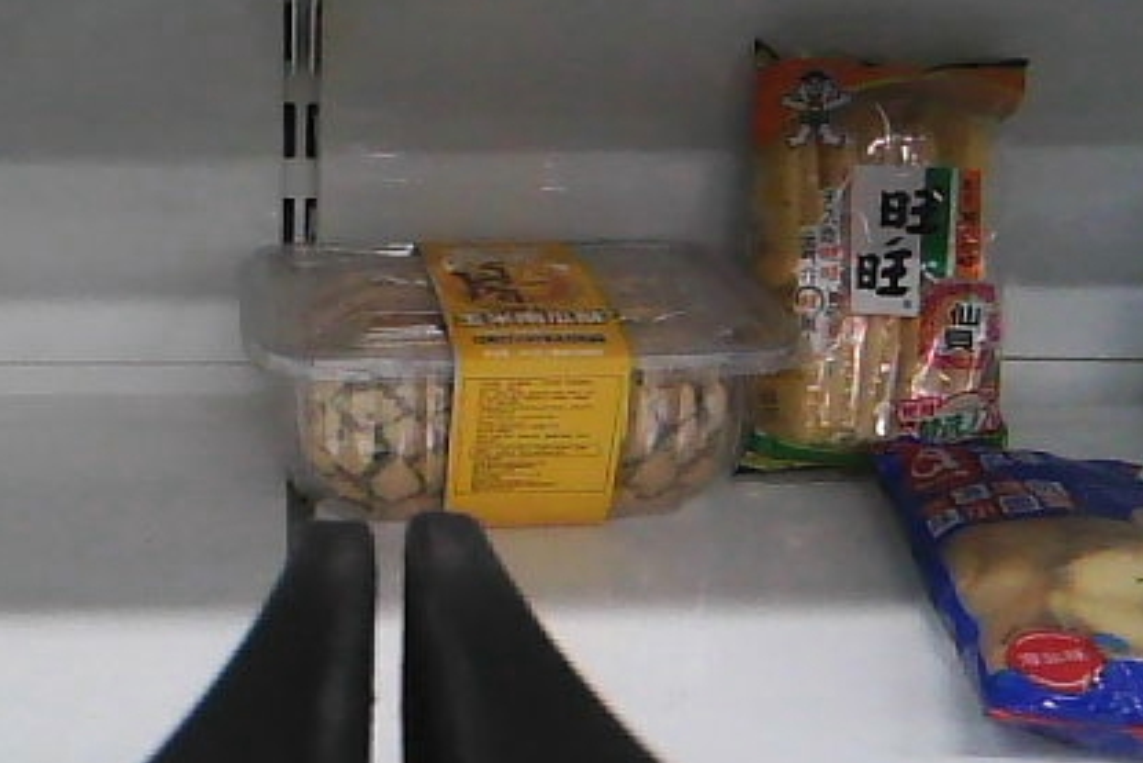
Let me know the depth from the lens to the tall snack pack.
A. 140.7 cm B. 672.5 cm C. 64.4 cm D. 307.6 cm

C.

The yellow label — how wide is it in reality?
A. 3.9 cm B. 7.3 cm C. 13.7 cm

B.

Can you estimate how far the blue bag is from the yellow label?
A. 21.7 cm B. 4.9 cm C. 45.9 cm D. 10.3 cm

A.

